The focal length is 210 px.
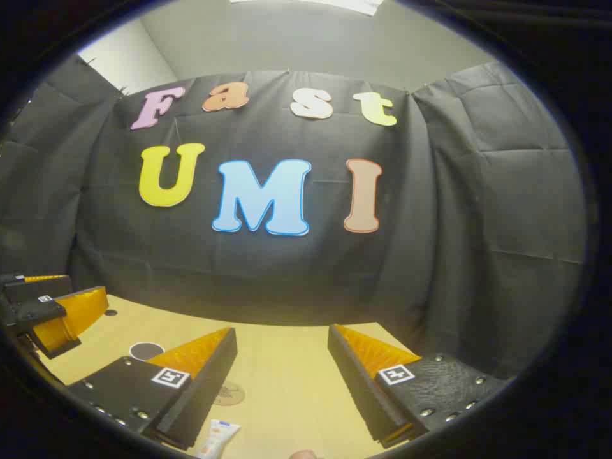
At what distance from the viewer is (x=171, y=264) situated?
0.699 m

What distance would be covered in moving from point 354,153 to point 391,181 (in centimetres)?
20.1

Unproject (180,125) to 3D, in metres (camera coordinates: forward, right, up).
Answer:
(0.732, -0.580, 0.579)

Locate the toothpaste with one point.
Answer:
(218,439)

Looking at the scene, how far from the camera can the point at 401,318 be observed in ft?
2.407

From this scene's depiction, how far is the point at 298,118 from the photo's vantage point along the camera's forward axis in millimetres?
773

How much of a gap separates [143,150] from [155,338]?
3.044 ft

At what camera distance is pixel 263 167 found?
0.750 meters

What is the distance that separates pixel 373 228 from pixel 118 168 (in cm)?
121.8

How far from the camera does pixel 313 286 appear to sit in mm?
738

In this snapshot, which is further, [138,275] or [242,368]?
[138,275]

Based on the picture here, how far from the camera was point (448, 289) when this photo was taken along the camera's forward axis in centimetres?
63.2

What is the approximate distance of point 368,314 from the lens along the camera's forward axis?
75.7 cm

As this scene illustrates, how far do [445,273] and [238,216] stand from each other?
0.857m

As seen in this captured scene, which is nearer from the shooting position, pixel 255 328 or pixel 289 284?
pixel 255 328

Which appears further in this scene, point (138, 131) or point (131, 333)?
point (138, 131)

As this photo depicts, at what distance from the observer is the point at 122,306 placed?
0.470 meters

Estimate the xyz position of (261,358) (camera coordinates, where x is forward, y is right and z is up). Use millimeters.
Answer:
(411, -101, -367)
